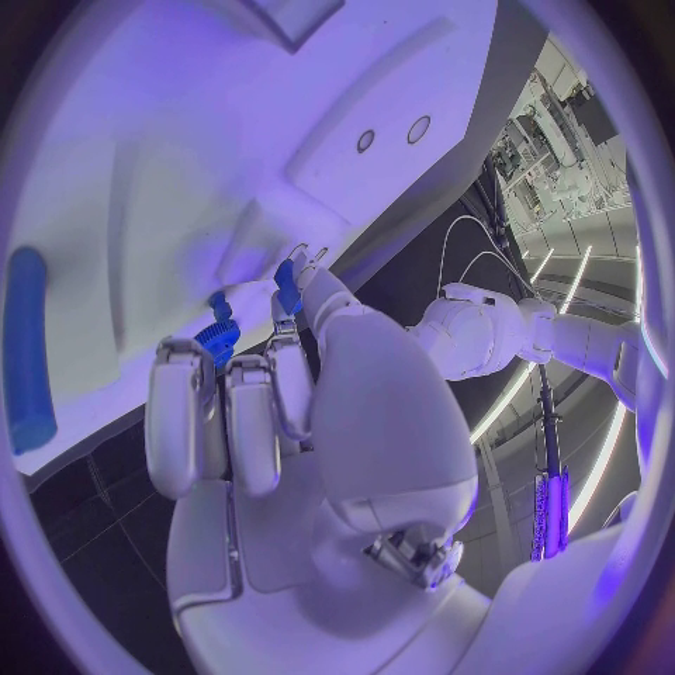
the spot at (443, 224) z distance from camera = 55.9 cm
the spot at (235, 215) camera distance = 8.1 cm
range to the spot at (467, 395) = 101.3 cm
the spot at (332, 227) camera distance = 15.0 cm
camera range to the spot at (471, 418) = 101.4 cm
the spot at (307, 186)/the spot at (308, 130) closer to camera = the spot at (308, 130)
